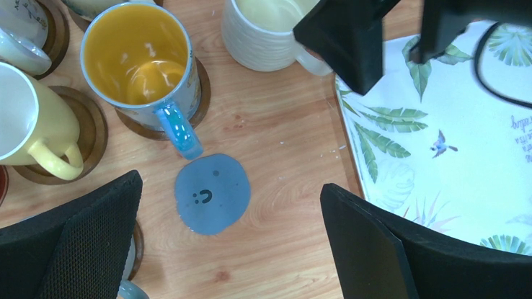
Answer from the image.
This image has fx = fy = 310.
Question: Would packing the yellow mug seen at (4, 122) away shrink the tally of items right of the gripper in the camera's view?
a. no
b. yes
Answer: a.

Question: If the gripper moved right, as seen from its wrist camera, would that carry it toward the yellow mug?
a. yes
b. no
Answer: b.

